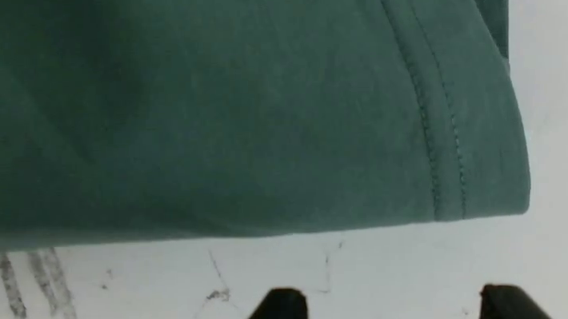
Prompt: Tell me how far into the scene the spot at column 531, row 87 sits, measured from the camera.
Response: About 198 millimeters from the camera.

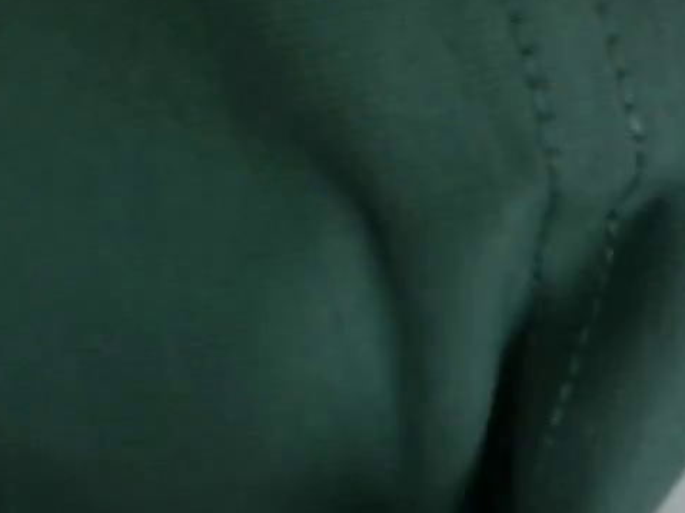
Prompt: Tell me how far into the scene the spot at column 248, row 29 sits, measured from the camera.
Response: About 115 millimeters from the camera.

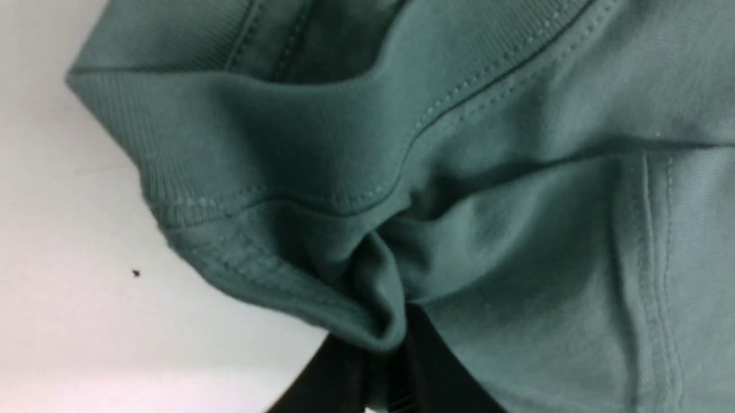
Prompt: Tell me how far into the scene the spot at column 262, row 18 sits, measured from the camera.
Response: About 101 millimeters from the camera.

